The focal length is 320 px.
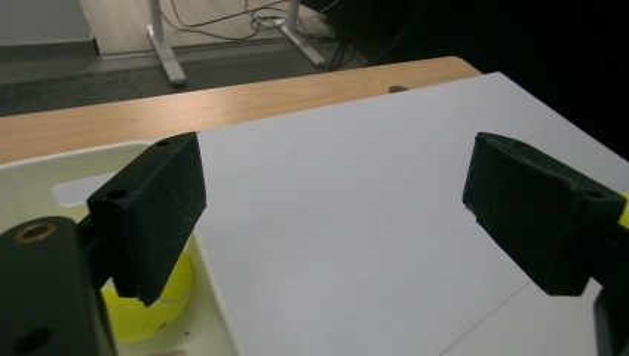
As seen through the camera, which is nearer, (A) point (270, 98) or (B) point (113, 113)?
(B) point (113, 113)

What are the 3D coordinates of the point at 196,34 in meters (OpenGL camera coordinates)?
(-0.647, 0.794, -1.776)

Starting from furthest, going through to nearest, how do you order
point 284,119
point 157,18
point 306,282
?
point 157,18, point 284,119, point 306,282

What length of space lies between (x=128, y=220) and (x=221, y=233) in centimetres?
21.0

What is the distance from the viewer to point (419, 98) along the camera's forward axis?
0.503 m

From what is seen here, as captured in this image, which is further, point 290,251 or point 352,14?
point 352,14

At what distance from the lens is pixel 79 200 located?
0.826 ft

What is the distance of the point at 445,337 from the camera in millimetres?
255

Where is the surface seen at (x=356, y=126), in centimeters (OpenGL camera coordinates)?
(5.7, 6.6, -41.6)

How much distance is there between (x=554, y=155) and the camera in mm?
488

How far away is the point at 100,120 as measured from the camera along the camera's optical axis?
362 mm

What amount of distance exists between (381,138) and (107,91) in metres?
1.331

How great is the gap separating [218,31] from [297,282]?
1932 mm

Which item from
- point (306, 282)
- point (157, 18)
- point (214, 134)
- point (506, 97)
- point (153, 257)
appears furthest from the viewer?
point (157, 18)

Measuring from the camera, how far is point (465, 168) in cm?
41.2

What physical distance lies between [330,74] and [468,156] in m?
0.252

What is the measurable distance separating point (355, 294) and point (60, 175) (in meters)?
0.222

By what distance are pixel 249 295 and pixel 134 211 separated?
0.192 metres

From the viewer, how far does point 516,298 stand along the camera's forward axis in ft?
0.970

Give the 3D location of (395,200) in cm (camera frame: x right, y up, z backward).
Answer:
(8.8, -2.5, -34.4)

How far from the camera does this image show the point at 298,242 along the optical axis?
0.281 metres

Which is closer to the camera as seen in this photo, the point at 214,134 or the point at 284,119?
the point at 214,134

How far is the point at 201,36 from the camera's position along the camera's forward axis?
5.839 ft
